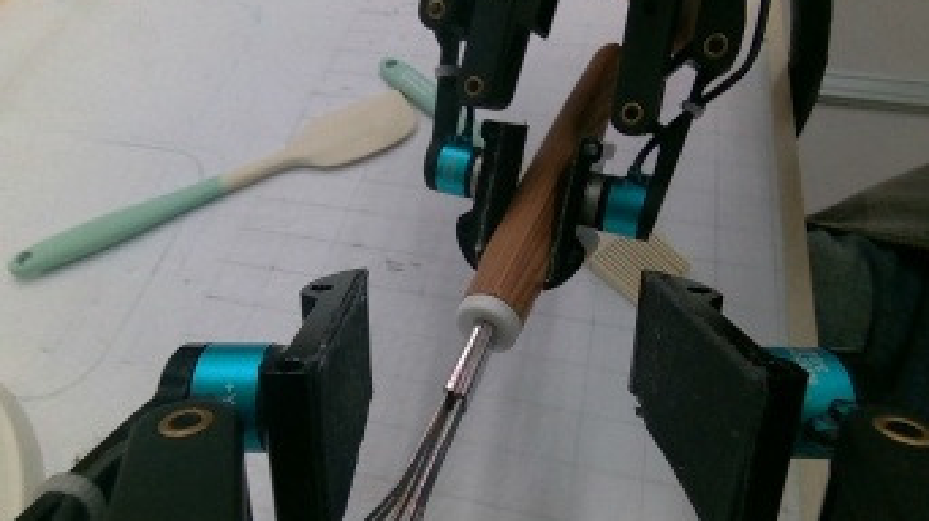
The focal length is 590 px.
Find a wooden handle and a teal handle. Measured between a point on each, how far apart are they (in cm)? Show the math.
Wooden handle: at (514, 259), depth ≈ 14.4 cm
Teal handle: at (120, 226), depth ≈ 27.9 cm
Offset across the image ≈ 17.3 cm
Depth offset = 27.9 - 14.4 = 13.5 cm
Total distance = √(offset across the image² + depth offset²) = √(17.3² + 13.5²) = 21.9 cm
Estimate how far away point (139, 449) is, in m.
0.06
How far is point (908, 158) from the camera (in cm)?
101.1
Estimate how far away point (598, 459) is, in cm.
20.7
